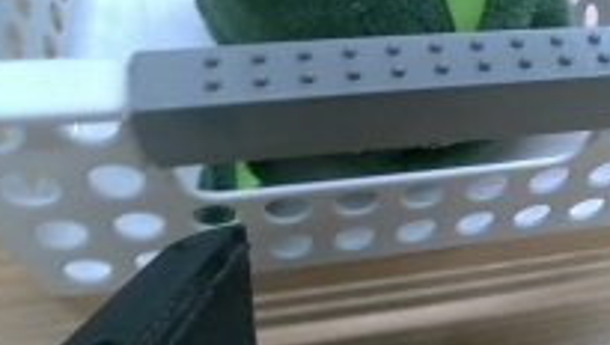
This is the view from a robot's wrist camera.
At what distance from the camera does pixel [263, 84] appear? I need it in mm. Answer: Depth: 92 mm.
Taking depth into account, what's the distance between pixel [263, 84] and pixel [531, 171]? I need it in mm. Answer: ~67 mm
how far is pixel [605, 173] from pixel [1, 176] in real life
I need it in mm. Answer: Somewhere around 120 mm.
